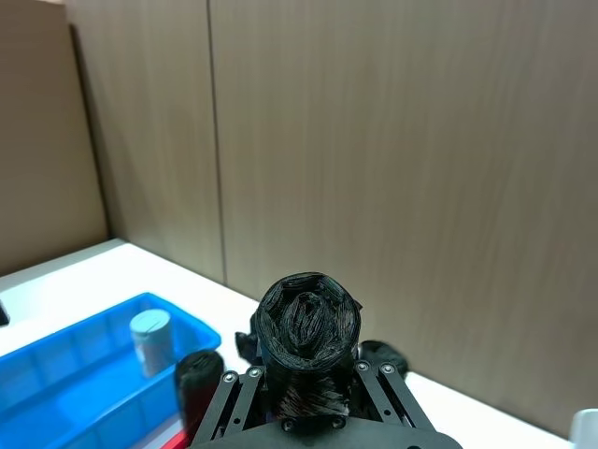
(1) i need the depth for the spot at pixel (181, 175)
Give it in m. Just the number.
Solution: 0.705
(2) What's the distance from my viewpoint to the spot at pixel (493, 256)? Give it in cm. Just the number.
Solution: 41.7
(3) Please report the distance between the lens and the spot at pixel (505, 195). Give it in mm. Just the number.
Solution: 391
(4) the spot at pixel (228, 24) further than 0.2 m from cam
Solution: Yes
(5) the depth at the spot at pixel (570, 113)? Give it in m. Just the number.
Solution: 0.339
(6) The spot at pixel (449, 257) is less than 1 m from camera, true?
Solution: Yes
